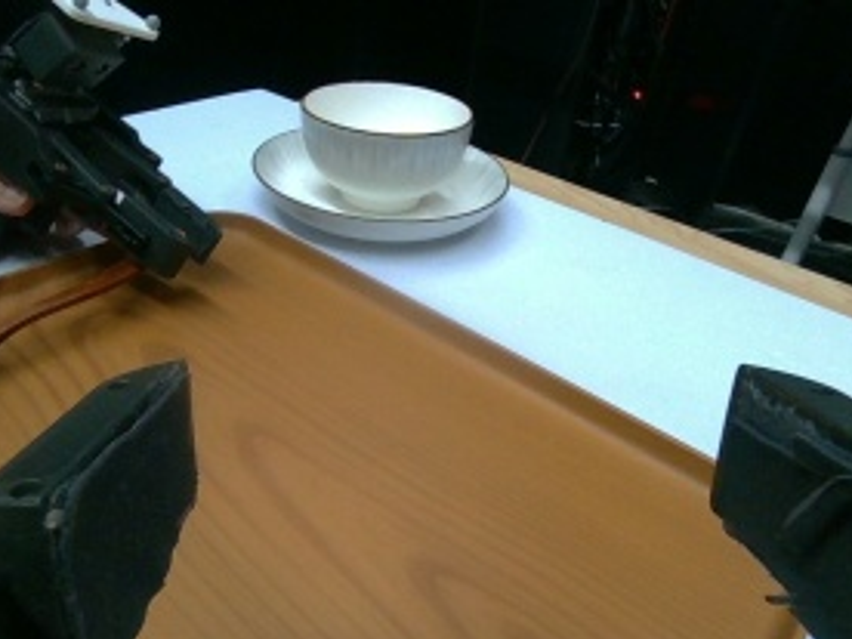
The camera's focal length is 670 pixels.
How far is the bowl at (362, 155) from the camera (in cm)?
42.7
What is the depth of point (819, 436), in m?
0.08
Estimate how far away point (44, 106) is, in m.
0.32
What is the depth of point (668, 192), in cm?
195.7
